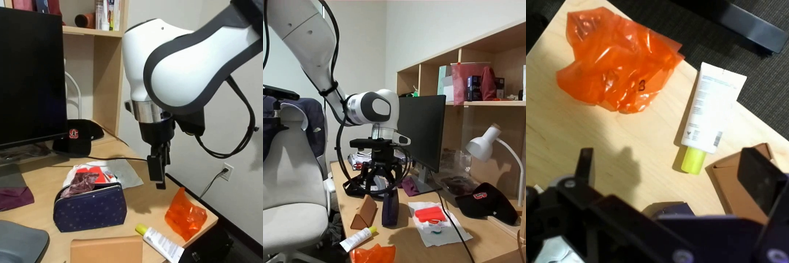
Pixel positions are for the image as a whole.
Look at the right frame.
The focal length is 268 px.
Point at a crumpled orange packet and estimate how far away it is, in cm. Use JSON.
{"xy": [620, 62], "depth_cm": 28.5}
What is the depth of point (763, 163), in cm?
13.7
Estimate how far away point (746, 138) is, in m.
0.318
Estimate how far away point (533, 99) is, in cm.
33.7
